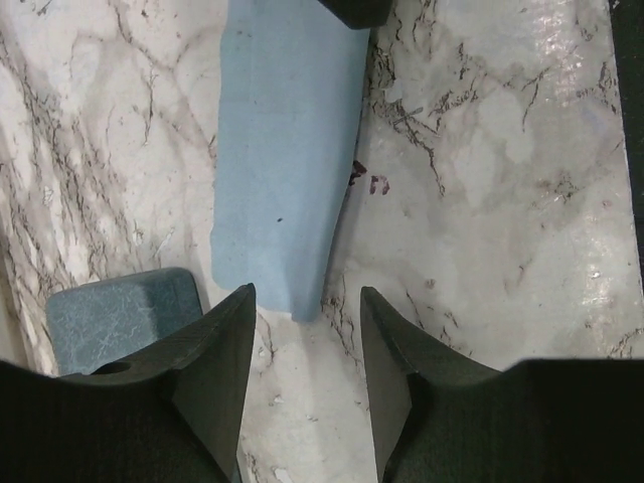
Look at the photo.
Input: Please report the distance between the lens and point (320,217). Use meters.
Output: 0.168 meters
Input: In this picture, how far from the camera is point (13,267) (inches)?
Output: 9.5 inches
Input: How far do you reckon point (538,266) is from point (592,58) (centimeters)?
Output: 7.2 centimeters
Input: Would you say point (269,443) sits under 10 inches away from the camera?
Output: yes
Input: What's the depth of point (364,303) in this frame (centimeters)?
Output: 13.3 centimeters
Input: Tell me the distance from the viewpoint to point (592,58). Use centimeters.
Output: 13.0 centimeters
